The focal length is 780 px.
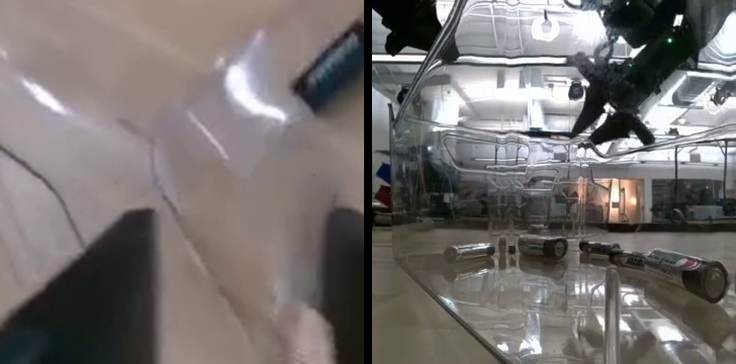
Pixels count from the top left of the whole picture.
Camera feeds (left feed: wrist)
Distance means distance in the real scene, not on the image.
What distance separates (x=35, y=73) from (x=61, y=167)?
2.00 inches

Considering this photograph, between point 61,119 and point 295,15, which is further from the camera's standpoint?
point 61,119

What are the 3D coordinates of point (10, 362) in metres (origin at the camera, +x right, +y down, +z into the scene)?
(-0.014, 0.014, 0.064)

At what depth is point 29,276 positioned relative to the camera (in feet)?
1.013

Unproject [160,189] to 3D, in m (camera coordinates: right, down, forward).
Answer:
(-0.008, 0.002, 0.295)

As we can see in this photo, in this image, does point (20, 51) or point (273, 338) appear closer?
point (273, 338)

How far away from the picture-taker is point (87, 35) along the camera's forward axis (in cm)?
33.6

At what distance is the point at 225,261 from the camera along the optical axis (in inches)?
10.81

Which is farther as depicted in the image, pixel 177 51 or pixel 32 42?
pixel 32 42

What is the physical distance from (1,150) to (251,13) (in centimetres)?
12.2

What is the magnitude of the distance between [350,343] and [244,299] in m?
0.175

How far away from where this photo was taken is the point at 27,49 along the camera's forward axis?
349 mm

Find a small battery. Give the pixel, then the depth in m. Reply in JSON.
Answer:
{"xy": [338, 66], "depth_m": 0.266}

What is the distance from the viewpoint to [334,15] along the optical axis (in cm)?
28.5

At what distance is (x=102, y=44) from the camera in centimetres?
33.0

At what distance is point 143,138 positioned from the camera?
30.6 centimetres

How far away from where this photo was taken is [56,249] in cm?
30.8

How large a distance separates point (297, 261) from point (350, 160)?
0.038 metres
